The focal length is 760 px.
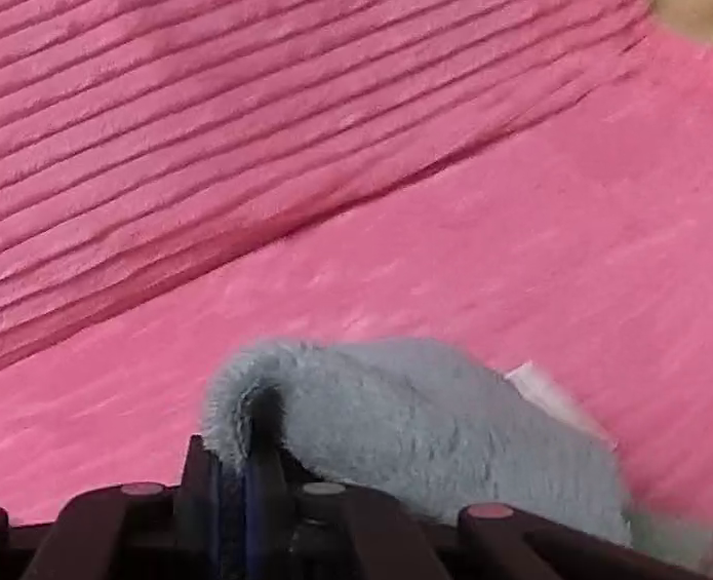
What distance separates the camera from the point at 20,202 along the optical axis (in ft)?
1.404

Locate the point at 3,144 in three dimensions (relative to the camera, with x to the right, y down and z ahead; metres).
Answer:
(-0.211, -0.089, 0.420)

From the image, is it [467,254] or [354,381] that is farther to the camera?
[467,254]

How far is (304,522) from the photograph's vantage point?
0.096 m

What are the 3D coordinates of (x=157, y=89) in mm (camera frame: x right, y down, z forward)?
(-119, -123, 443)

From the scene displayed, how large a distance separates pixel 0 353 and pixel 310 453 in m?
0.386

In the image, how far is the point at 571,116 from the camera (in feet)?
1.656

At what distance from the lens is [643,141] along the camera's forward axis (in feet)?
1.438

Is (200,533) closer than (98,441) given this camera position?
Yes

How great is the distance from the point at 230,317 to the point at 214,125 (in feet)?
0.406

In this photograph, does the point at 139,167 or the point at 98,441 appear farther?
the point at 139,167

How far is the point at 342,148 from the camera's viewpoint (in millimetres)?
484

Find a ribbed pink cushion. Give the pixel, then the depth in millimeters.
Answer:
(10, 44), 412 millimeters

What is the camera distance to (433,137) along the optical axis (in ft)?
1.642

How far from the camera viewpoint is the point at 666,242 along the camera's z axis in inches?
13.40

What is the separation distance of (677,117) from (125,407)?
14.79 inches

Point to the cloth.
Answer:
[421,424]

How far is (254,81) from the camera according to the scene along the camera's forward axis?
1.527 ft
